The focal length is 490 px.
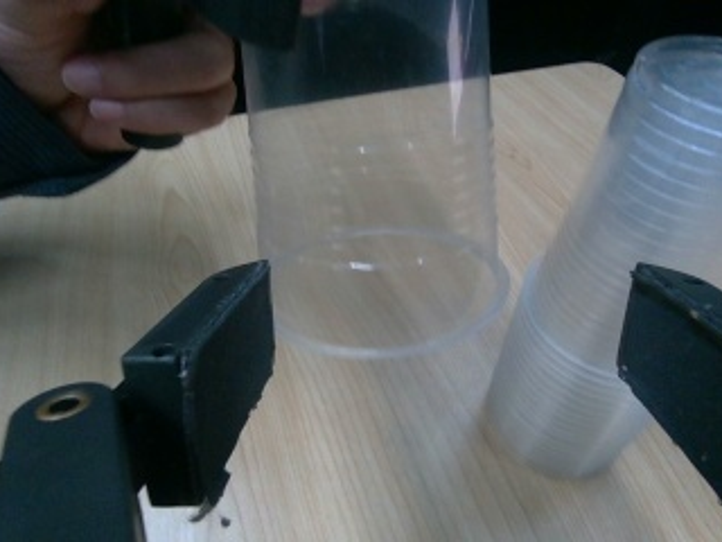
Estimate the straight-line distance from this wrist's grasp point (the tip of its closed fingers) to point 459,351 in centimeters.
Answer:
17.7

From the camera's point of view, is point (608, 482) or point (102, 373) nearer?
point (608, 482)

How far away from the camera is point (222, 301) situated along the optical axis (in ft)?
0.266

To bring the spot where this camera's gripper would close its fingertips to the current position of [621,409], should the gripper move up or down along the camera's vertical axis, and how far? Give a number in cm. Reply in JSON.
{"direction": "down", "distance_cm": 4.7}

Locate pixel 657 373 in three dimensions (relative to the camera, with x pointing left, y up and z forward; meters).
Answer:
(-0.054, -0.019, 0.085)

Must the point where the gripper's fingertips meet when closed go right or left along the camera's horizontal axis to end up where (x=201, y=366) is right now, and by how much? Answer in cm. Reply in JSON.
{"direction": "left", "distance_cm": 3.9}

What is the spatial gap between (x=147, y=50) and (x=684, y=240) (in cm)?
18.6

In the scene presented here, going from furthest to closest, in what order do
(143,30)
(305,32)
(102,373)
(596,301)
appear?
(102,373)
(143,30)
(596,301)
(305,32)

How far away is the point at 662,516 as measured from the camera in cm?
21.5

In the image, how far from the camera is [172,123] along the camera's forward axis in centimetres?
19.2

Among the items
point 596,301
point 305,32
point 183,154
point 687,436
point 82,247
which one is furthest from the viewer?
point 183,154

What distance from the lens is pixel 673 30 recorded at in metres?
1.160

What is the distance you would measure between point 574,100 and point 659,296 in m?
0.470

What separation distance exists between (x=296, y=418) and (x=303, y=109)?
186 mm

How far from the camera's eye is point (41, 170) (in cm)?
22.3

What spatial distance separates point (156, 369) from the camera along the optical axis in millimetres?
66

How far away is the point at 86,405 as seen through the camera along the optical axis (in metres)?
0.065

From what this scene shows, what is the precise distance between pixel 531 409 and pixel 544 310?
0.051m

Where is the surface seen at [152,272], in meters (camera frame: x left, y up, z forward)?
(0.133, -0.001, 0.326)

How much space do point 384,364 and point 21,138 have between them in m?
0.196

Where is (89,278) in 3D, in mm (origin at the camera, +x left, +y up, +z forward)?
(171, -5, 323)

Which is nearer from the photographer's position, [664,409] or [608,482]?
[664,409]

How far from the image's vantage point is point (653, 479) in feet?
0.744

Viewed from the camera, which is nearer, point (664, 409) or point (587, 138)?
point (664, 409)

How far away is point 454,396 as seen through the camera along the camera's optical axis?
0.260 m

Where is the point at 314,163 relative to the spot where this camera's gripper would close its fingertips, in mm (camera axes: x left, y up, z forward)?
(28, 30, -1)

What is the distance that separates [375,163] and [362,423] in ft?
0.574
